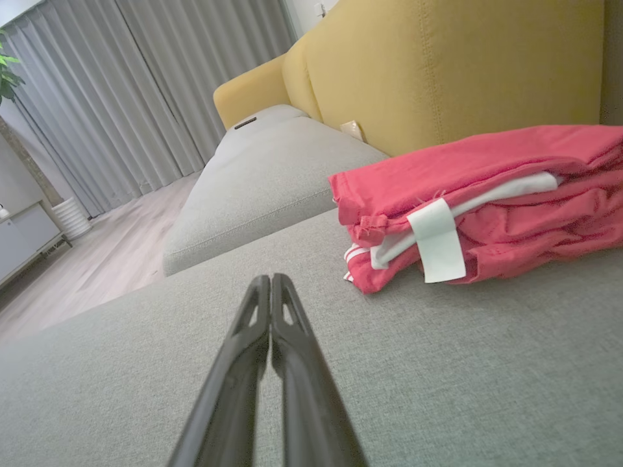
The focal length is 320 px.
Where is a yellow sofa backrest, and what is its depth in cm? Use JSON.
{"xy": [440, 70], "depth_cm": 48.9}
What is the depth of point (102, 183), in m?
3.830
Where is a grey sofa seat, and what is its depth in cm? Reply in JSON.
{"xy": [516, 371], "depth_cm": 16.6}
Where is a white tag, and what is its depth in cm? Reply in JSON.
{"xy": [432, 224], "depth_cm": 21.2}
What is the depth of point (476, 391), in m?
0.167
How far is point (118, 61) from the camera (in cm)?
326.1
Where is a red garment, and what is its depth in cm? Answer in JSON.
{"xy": [605, 211], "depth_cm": 18.8}
